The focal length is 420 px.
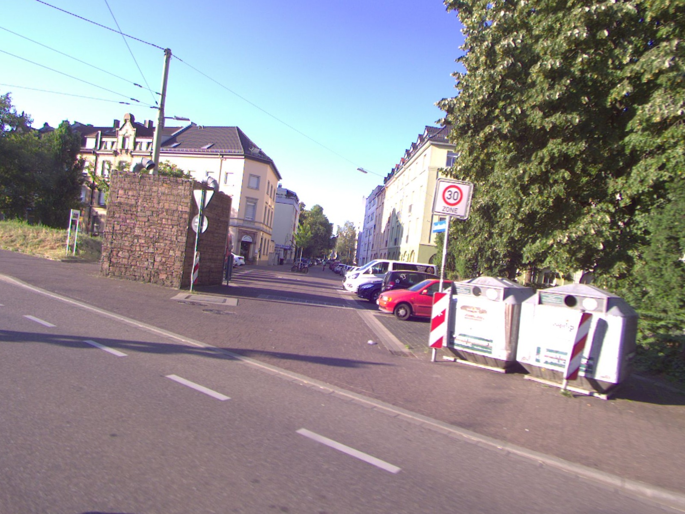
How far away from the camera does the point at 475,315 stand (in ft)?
25.0

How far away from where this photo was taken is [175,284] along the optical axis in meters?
14.1

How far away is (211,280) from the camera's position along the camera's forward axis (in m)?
16.3

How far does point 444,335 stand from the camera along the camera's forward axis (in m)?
7.87

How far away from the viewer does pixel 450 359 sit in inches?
317

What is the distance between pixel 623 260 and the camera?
33.8 ft

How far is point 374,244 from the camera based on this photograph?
7312 centimetres

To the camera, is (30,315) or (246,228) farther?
(246,228)

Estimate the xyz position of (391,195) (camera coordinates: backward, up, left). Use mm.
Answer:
(-62162, 8567, -7172)

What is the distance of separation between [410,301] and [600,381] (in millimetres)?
7504

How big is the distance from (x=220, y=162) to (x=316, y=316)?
39.6 meters

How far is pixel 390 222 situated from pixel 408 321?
46649 millimetres

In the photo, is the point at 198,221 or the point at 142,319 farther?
the point at 198,221

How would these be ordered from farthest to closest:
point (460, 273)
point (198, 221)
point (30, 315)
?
point (460, 273), point (198, 221), point (30, 315)

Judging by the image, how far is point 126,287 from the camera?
12.9 m

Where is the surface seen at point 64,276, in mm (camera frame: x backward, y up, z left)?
(-13275, -597, 8672)

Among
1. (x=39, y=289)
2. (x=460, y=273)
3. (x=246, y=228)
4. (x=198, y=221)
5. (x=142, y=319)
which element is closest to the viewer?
(x=142, y=319)

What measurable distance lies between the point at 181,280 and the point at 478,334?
10179 mm

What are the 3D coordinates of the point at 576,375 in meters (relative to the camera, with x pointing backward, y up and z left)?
(-6.28, -1.72, -3.53)

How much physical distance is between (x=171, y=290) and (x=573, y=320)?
38.5 ft

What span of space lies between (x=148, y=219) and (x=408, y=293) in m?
8.93

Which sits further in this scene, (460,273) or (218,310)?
(460,273)

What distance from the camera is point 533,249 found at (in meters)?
12.5
